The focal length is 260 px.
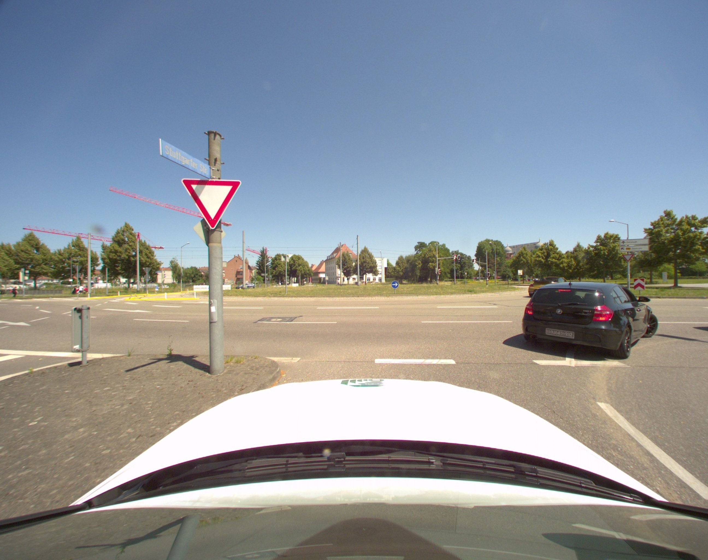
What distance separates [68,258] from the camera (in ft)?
187

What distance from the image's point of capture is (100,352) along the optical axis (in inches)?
232

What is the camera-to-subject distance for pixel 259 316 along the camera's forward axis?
35.7ft

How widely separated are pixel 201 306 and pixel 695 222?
180 feet

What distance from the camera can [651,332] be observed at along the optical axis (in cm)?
664

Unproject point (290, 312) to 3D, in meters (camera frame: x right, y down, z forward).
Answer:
(-3.11, 1.52, 12.00)

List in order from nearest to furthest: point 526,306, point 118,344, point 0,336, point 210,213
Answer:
point 210,213 → point 526,306 → point 118,344 → point 0,336

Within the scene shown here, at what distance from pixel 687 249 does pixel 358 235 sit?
140 feet

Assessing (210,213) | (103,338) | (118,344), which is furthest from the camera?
(103,338)

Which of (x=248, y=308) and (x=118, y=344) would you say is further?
(x=248, y=308)

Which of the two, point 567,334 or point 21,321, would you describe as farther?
point 21,321

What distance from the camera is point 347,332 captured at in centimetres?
738

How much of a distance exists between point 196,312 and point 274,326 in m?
6.55

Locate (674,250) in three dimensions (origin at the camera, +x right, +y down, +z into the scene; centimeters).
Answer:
(4258, -371, 3571)

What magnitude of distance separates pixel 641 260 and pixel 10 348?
59.4 meters

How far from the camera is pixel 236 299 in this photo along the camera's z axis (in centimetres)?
1977

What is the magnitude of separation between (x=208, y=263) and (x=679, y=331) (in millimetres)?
39934

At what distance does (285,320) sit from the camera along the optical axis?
9664 millimetres

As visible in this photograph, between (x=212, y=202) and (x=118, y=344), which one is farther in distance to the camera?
(x=118, y=344)

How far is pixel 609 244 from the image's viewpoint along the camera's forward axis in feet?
151

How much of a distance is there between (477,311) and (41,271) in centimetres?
8476

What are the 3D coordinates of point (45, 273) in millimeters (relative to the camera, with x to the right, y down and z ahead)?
(-67040, -1096, 56680)

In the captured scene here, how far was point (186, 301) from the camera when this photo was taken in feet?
65.5
